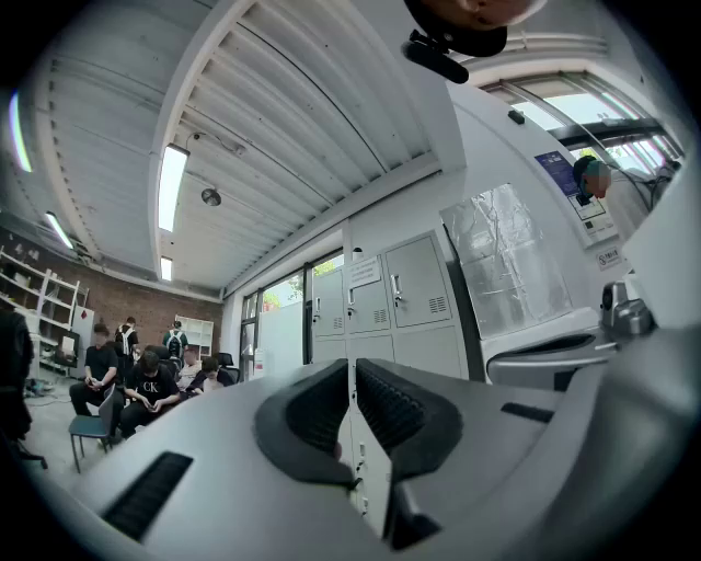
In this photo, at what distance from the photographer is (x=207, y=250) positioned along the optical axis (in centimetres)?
239.6

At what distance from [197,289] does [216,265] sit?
1.46 metres

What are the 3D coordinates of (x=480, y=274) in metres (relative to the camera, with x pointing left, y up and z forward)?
(-0.581, 0.020, 0.626)

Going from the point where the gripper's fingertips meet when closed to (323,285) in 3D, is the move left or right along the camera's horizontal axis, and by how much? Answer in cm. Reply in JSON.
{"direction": "left", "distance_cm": 19.8}

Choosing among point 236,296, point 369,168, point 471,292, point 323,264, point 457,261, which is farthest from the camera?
point 236,296

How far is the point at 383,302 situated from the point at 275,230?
2078mm

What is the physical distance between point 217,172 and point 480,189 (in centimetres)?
245.3

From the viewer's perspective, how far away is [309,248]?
2.26m

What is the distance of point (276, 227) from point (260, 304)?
2.10 meters

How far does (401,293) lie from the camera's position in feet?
2.67

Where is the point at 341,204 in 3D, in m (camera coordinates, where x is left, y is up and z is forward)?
(0.106, 0.895, 1.876)

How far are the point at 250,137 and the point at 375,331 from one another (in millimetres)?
1805

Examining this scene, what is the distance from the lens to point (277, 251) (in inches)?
100.73

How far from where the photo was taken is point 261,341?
10.201 feet

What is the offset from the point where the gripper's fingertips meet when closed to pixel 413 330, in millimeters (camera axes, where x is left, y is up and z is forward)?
(-288, -187, 615)

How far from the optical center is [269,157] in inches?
49.32

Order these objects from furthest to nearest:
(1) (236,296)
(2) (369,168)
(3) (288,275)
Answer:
(1) (236,296), (3) (288,275), (2) (369,168)

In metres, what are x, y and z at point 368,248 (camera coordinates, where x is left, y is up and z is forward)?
(-0.183, 0.304, 1.604)

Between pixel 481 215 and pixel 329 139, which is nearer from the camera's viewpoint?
pixel 481 215

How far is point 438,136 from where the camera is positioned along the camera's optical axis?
97.3cm

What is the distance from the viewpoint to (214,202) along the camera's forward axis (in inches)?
45.05

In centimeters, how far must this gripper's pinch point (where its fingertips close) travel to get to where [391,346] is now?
73.9

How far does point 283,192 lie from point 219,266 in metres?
2.51

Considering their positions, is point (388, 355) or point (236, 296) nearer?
point (388, 355)

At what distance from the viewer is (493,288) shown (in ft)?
1.89

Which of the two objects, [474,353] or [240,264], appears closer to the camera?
[474,353]

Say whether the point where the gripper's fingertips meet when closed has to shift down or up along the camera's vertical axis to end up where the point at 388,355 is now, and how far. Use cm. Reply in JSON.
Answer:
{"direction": "down", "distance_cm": 32.5}
